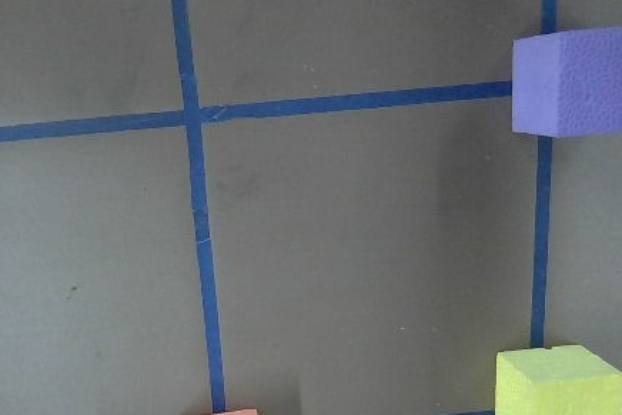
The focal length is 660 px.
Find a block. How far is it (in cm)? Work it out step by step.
Location: (587, 82)
Endpoints: (584, 31), (591, 133)
Span in the image = sqrt((591 - 584)**2 + (133 - 31)**2) = 102 px
Real span ~ 5.8 cm
Depth = focal length * real span / span in the image = 660 * 5.8 / 102 = 37.5 cm
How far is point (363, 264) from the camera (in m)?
0.470
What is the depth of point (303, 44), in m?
0.431
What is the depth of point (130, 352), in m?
0.480
